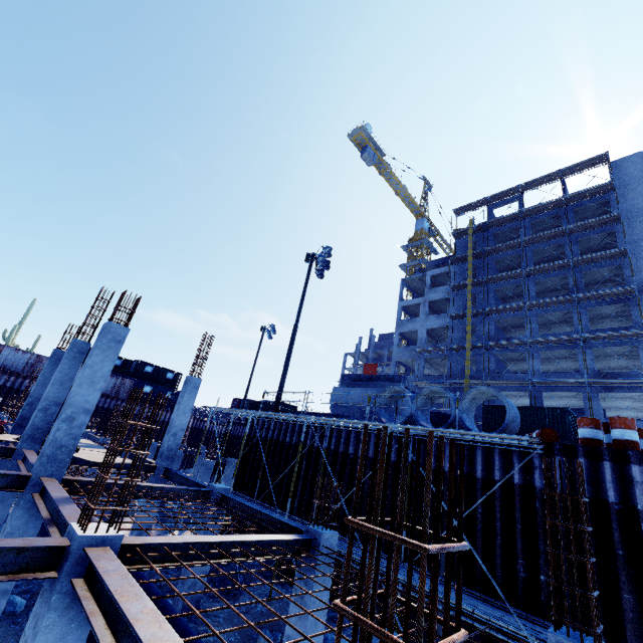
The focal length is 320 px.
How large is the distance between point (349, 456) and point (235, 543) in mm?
7459

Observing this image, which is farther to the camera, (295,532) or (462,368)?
(462,368)

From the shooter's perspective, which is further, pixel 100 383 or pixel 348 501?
pixel 348 501

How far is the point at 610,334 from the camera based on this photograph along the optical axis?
27.0m

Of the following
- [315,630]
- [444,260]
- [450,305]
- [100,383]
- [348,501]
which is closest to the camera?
[315,630]

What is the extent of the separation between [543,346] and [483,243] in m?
13.9

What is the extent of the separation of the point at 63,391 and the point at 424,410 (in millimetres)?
14098

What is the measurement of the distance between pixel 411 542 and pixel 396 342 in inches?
1689

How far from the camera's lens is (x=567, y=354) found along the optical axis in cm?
3186

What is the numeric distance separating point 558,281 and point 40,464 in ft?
140

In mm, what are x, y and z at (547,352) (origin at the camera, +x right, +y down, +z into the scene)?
(22669, 3080, 32312)

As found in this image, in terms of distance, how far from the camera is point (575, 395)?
3042 centimetres

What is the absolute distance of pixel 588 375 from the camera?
27875mm

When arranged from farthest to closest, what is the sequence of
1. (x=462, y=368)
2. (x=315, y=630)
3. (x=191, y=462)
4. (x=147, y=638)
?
(x=191, y=462), (x=462, y=368), (x=315, y=630), (x=147, y=638)

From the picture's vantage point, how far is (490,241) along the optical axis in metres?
39.9

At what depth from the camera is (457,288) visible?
3969 cm

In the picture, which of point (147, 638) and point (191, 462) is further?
point (191, 462)

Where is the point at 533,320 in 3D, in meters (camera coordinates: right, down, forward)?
(21.69, -0.05, 32.81)

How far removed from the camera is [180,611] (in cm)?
966

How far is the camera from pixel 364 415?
57.8ft

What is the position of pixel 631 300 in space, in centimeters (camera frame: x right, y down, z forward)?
(2711, -180, 2812)

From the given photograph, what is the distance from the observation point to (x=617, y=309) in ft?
99.5

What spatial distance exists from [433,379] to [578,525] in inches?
1351
